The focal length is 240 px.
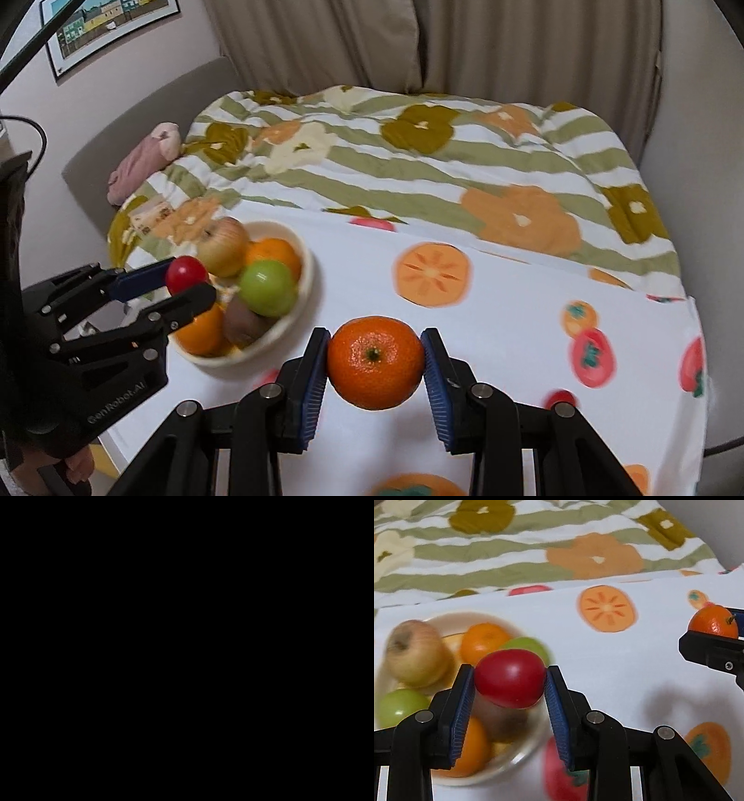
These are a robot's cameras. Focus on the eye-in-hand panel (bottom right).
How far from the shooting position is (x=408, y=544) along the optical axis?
640mm

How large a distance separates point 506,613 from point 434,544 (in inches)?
21.73

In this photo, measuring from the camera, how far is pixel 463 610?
10.55 inches

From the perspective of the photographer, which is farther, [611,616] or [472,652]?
[611,616]

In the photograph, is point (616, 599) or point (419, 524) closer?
point (616, 599)

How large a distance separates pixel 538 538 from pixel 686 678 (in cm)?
60.9

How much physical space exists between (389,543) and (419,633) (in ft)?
2.401

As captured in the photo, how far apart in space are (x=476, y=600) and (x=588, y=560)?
414 mm

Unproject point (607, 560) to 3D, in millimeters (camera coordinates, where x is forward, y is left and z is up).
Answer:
(644, -144, 247)

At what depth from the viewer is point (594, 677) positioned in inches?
10.76

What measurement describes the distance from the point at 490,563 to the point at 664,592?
1.609 feet

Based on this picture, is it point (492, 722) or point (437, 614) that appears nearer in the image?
point (492, 722)

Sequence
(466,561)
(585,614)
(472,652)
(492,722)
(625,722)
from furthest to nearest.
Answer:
(466,561) > (585,614) > (625,722) > (472,652) > (492,722)

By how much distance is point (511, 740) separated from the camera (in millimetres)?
215

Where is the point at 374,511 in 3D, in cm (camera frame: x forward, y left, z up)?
(81.3, 93.7, 69.8)

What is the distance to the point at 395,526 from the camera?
68.2 centimetres

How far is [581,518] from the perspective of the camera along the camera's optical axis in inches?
28.16

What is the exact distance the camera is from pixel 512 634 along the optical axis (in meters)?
0.261

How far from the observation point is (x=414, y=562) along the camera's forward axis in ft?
1.978

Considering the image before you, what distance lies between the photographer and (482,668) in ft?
0.362

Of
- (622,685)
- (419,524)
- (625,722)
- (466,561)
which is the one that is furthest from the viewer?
(419,524)

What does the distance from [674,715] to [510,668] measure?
0.738 ft

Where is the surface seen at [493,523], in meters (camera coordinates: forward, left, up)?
(0.714, 0.213, 0.430)
